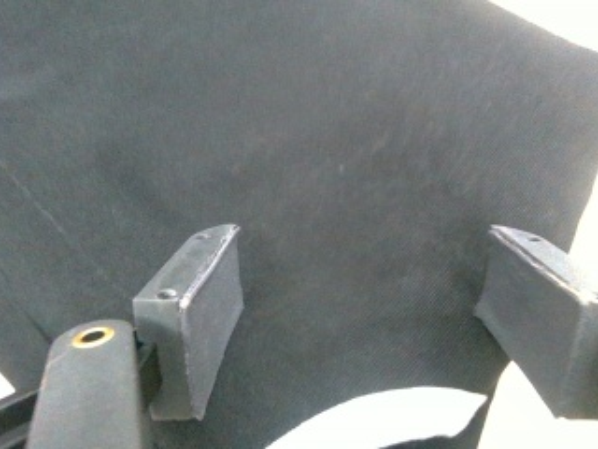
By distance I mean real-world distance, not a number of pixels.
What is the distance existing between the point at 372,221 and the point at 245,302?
52 millimetres

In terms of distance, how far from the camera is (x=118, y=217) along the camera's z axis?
0.489 feet

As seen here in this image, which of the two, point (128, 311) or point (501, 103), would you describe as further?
point (501, 103)

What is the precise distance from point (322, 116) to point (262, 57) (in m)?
0.04

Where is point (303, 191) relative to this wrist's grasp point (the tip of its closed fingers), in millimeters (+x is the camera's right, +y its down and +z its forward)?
(-14, -18, 37)

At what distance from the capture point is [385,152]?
0.15m

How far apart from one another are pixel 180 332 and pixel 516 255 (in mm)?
71

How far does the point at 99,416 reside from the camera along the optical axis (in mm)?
52

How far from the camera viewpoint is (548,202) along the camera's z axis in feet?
0.46

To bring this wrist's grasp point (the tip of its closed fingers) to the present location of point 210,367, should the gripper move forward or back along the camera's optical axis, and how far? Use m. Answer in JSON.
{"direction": "back", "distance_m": 0.029}

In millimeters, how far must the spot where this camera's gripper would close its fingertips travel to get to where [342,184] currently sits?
44

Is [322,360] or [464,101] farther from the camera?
[464,101]

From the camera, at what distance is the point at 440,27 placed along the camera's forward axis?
0.17m

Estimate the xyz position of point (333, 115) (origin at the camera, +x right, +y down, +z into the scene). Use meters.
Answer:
(0.014, -0.044, 0.162)

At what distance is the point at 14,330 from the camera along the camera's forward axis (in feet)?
0.43

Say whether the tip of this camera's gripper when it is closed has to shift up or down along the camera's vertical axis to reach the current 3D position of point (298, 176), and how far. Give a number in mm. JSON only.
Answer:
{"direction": "up", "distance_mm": 24}

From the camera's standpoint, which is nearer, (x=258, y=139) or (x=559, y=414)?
(x=559, y=414)

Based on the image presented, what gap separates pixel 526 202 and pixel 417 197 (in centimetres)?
3.8

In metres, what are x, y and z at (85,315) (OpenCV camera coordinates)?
(-0.068, 0.029, 0.133)

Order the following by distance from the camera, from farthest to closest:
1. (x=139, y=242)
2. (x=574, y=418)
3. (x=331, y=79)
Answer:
(x=331, y=79), (x=139, y=242), (x=574, y=418)

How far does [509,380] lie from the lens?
0.384ft

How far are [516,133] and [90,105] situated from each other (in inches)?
6.76

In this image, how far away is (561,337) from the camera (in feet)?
0.23

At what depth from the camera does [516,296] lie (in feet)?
0.28

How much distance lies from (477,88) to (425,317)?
0.10 metres

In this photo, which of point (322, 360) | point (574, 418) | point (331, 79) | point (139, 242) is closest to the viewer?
point (574, 418)

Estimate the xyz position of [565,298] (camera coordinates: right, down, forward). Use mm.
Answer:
(48, 13, 70)
